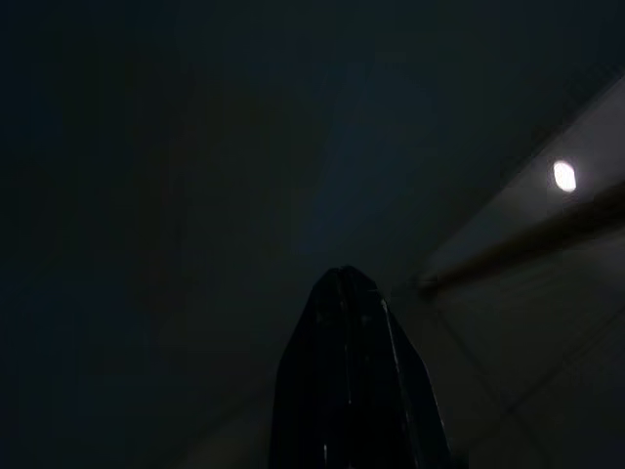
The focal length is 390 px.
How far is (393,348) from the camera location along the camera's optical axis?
0.077 metres

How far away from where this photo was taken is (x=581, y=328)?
786mm

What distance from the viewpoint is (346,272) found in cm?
10.3

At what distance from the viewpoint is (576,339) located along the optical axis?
777mm

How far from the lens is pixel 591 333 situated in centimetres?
78.6

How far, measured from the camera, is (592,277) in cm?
80.9

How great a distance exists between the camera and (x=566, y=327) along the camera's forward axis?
0.782 m

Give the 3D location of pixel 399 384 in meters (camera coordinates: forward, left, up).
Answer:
(0.070, -0.016, -0.027)

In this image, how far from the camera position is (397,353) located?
0.249 ft

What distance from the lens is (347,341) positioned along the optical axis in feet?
0.259
